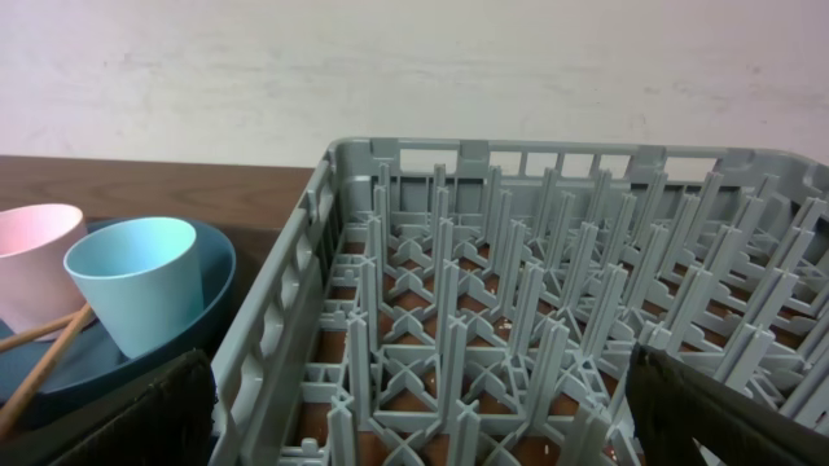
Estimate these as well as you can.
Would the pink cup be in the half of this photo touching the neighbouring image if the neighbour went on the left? Yes
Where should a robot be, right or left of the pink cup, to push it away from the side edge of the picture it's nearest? Left
